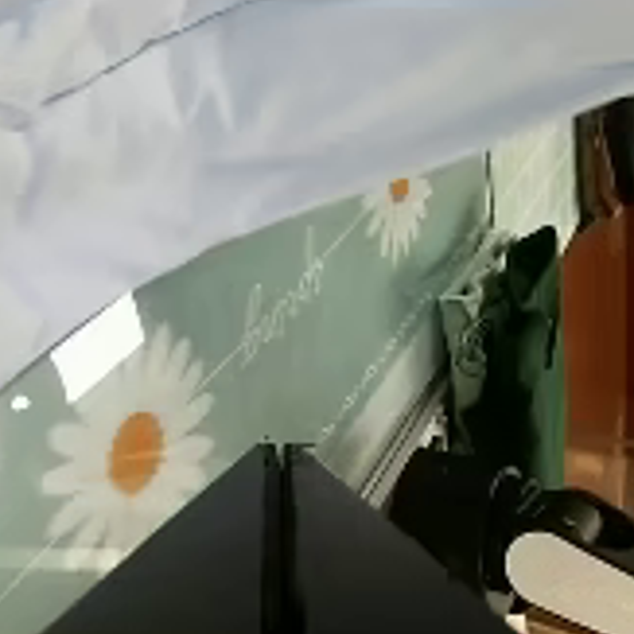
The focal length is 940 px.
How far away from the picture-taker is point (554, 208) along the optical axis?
1025 mm

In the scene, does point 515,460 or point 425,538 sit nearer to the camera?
point 425,538

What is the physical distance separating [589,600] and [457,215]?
32.6 centimetres

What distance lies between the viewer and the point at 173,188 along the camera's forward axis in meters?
0.434

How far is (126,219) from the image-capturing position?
40.7 centimetres

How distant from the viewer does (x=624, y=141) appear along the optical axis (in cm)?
115.5

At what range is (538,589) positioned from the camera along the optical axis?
61.5 cm

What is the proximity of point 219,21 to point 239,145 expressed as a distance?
6.0cm

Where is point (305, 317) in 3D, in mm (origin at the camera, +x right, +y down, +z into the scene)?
(-7, 0, 564)

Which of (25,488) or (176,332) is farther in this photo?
(176,332)

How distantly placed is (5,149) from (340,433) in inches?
13.32

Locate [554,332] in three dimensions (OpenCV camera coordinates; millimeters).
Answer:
(199, 13, 788)

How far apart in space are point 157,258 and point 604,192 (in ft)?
2.779

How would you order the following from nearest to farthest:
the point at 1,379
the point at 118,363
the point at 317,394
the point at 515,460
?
the point at 1,379, the point at 118,363, the point at 317,394, the point at 515,460

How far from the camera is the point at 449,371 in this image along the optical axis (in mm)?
784

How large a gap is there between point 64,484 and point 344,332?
0.261 m

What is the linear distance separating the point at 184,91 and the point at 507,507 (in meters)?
0.385

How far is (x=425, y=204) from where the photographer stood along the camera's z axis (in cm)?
71.3

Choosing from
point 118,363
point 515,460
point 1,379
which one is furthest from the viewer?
point 515,460

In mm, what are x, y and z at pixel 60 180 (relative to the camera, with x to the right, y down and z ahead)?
(-102, -54, 369)

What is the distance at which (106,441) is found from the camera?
16.25 inches

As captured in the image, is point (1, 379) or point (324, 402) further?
point (324, 402)

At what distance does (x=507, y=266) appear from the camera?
0.796 meters
